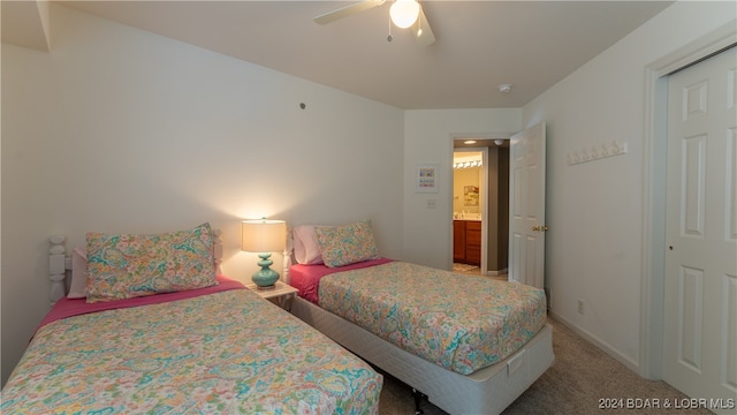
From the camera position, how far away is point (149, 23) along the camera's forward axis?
7.02ft

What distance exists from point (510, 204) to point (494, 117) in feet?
3.62

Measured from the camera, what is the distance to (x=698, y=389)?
71.3 inches

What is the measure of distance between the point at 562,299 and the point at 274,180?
298 centimetres

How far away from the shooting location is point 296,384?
100 centimetres

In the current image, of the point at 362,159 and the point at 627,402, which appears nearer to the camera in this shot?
the point at 627,402

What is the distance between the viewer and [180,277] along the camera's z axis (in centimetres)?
194

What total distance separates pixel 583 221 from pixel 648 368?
45.3 inches

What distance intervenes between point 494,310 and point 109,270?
7.12ft

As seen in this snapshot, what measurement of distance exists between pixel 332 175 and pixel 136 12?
76.9 inches

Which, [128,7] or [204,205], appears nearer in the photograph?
[128,7]

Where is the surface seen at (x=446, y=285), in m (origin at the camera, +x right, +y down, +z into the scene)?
(0.54, 0.54, 2.17)

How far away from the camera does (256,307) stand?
1.70m

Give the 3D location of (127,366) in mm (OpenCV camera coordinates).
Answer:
(-852, 559, 1104)

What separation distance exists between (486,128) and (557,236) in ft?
5.08

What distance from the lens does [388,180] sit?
152 inches

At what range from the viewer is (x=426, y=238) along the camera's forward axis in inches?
157

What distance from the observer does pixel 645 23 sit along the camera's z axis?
207 cm

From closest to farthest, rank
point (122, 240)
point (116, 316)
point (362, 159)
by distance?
point (116, 316) → point (122, 240) → point (362, 159)

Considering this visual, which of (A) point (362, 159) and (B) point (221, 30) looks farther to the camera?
(A) point (362, 159)

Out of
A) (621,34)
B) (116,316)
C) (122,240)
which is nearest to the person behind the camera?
(116,316)

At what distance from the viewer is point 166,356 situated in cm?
117

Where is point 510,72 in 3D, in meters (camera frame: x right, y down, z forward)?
(1.29, -1.23, 2.83)
